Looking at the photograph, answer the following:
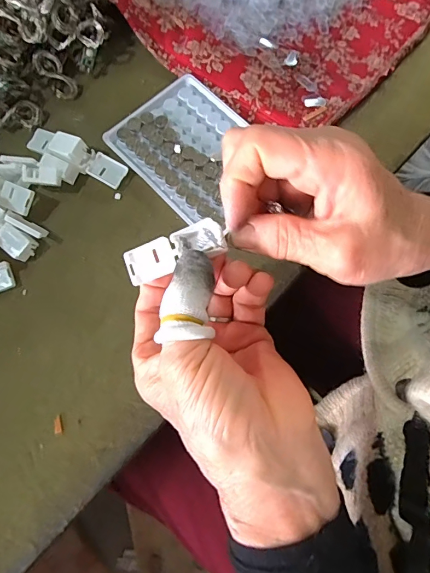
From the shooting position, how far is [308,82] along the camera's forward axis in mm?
332

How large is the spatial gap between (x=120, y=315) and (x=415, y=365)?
0.702 ft

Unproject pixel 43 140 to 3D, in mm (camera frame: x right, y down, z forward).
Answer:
(-137, -117, 320)

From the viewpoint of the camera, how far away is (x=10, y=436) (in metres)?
0.260

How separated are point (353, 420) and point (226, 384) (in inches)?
6.32

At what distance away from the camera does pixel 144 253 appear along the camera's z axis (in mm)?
218

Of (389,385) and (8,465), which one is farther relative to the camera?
(389,385)

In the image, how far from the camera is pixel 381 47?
0.339 metres

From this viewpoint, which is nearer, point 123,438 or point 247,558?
point 247,558

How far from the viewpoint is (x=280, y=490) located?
17.2cm

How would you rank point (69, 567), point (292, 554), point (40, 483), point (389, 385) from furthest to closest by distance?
point (69, 567) > point (389, 385) > point (40, 483) > point (292, 554)

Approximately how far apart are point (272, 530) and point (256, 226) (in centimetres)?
14.0

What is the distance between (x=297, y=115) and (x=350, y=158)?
0.170m

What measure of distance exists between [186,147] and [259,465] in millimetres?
236

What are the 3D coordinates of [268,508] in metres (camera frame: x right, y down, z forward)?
(0.023, 0.095, 0.172)

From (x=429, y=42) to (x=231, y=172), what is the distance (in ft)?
0.968

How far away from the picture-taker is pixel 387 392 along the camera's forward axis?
0.917ft

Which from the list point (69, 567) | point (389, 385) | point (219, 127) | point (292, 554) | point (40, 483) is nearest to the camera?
point (292, 554)

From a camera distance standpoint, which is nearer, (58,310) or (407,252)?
(407,252)

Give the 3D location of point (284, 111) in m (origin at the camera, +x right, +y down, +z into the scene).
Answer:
(0.056, -0.141, 0.322)

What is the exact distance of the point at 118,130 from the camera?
0.318 meters

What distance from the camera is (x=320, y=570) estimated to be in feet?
0.581

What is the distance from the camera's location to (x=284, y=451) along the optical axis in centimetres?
17.4
